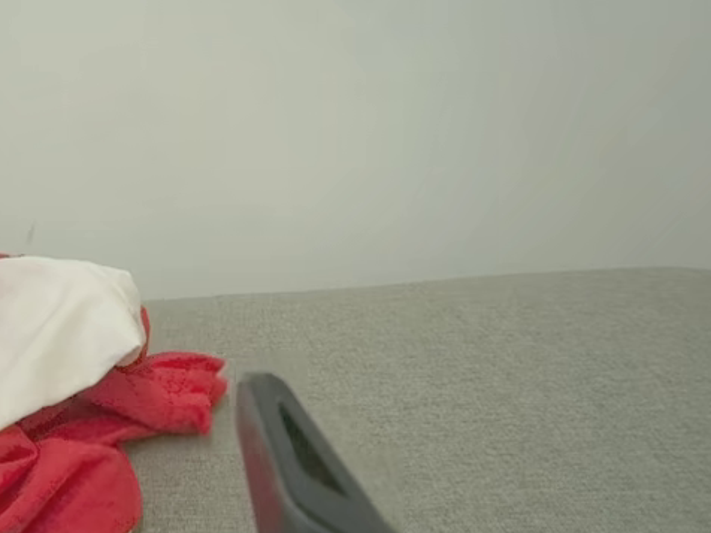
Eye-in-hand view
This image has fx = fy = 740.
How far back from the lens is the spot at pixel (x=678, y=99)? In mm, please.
636 millimeters

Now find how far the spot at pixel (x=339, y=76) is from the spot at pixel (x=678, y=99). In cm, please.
24.2 centimeters

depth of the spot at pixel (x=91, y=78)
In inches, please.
21.3 inches

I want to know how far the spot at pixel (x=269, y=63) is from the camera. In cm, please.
56.7 centimeters

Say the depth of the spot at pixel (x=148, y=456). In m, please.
0.280 meters

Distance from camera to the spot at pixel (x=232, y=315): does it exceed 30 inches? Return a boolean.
false

